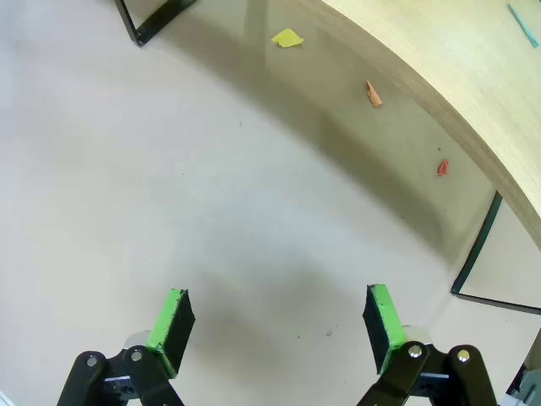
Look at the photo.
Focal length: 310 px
Please estimate how far the surface at [494, 226] lies from the yellow scrap @ [289, 38].
Answer:
294 mm
Please estimate how far the surface at [207, 189] lies from the surface at [61, 145].
Answer:
148 mm
Please estimate how far the surface at [128, 35] lies from the surface at [215, 259].
Answer:
232 mm
Please estimate how far the surface at [323, 303] lies from the surface at [193, 137].
Answer:
176 mm
What's the camera's distance to the yellow scrap @ [289, 38]?
Answer:
265 mm
